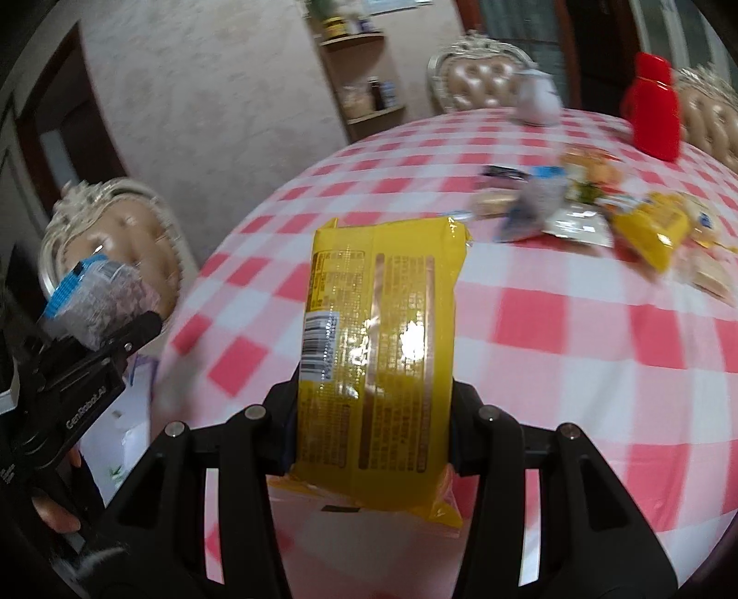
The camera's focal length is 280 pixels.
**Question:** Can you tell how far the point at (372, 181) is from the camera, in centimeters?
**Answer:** Around 47.0 centimeters

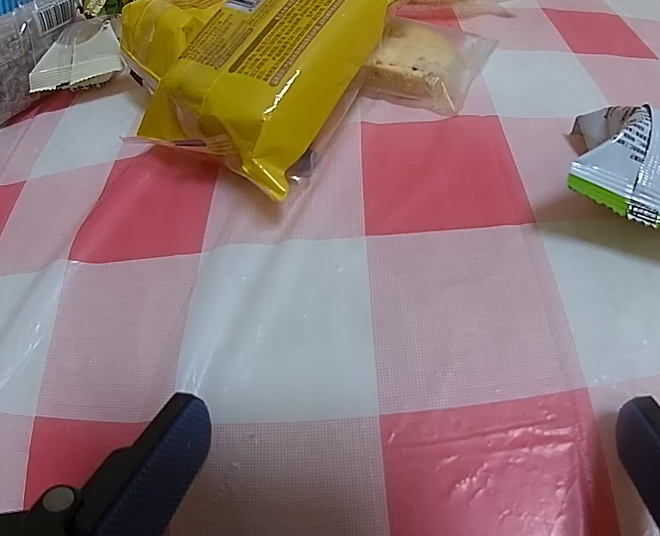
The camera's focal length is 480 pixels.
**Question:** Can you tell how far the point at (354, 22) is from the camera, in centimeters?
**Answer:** Around 16.6 centimeters

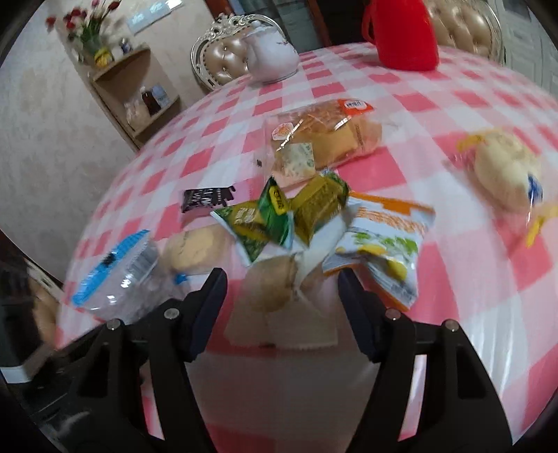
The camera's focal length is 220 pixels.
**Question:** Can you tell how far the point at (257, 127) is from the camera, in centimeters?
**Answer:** Around 31.1 centimeters

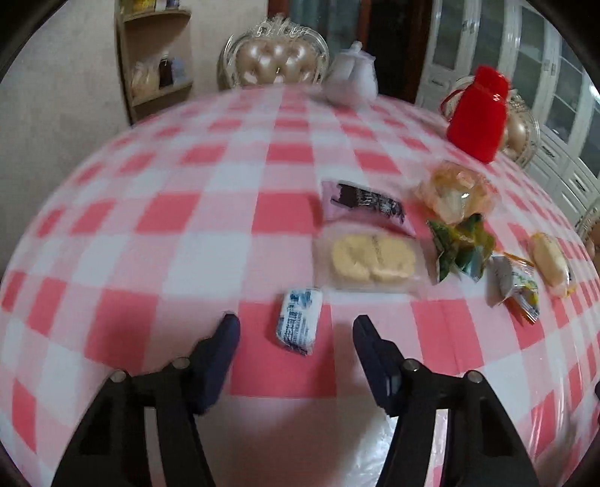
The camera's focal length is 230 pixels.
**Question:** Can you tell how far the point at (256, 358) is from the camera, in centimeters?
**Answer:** Around 12.2 centimeters

